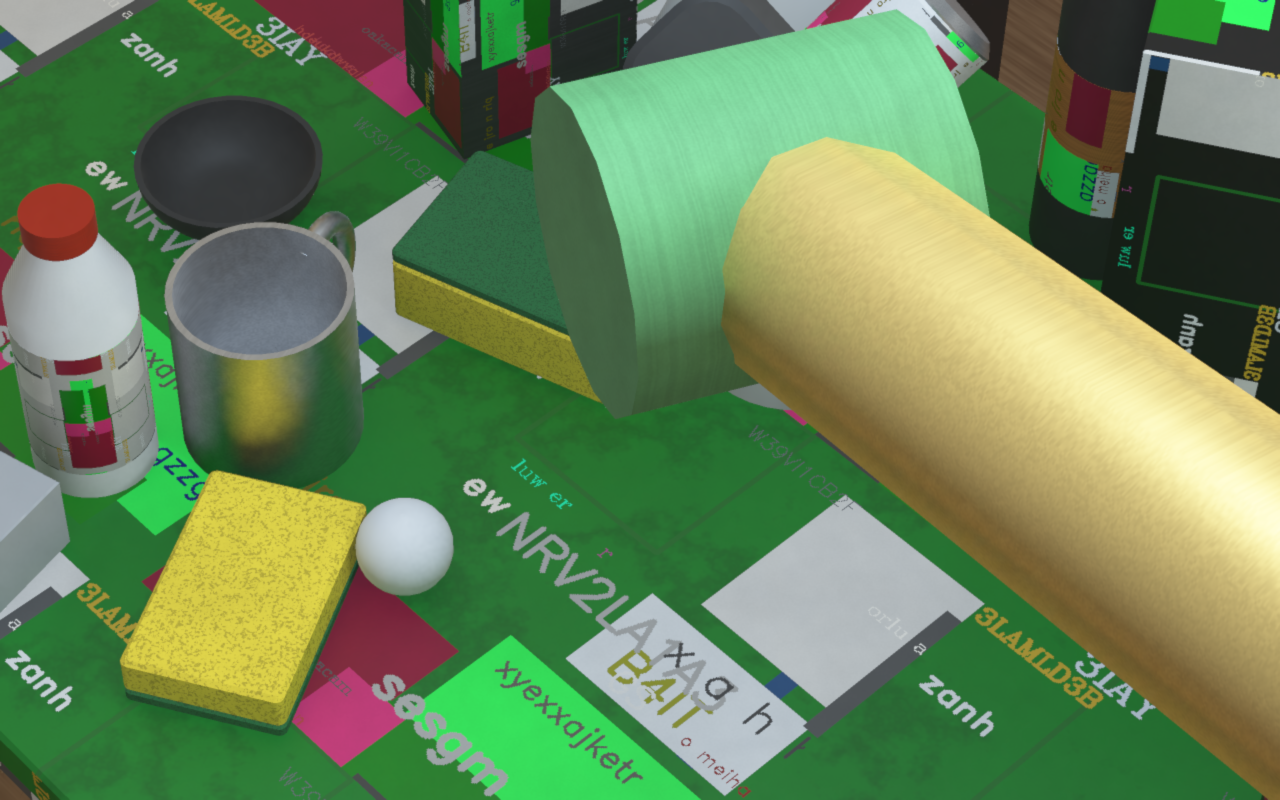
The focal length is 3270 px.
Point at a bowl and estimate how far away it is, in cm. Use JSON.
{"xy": [228, 165], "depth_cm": 149.8}
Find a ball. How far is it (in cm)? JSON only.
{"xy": [404, 546], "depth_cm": 131.2}
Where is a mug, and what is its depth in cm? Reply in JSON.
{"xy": [266, 311], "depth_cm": 140.1}
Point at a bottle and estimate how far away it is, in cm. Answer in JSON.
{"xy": [78, 348], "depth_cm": 130.3}
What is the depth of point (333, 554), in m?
1.322
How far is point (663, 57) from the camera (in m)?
1.068
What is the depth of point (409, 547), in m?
1.313
